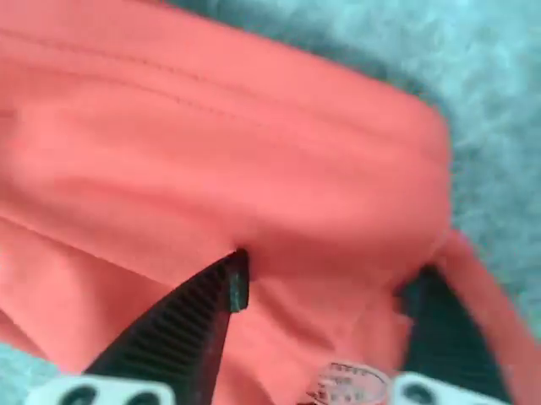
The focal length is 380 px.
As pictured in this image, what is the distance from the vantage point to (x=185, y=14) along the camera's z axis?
0.299 ft

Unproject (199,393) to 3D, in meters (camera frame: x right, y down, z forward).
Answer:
(-0.017, 0.042, 0.083)

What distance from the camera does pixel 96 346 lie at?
0.145 meters

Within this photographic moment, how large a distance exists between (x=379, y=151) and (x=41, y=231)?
116mm

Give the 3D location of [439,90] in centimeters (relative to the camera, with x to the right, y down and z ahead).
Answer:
(4.0, -2.8, 9.5)

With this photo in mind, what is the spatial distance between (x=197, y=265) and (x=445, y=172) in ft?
0.281

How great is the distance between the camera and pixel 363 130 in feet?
0.327

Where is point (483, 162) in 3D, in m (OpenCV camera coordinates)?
(0.056, -0.011, 0.104)

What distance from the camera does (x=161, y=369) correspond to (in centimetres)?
8.1

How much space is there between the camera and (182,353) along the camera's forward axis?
8.6 cm

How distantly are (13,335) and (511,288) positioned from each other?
183mm

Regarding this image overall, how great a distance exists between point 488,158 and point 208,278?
85mm

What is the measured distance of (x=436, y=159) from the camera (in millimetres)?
101

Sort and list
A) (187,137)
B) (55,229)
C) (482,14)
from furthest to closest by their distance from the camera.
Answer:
(55,229) → (187,137) → (482,14)

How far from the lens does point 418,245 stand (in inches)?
4.45

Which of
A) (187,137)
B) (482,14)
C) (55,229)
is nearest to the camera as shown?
(482,14)

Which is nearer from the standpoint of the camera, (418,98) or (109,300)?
(418,98)

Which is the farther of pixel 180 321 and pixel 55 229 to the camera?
pixel 55 229

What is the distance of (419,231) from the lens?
11.1 cm

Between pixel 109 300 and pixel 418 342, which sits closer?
pixel 418 342

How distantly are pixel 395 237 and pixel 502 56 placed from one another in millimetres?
53

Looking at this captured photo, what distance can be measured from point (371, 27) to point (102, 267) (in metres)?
0.117

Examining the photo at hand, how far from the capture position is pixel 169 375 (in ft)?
0.264
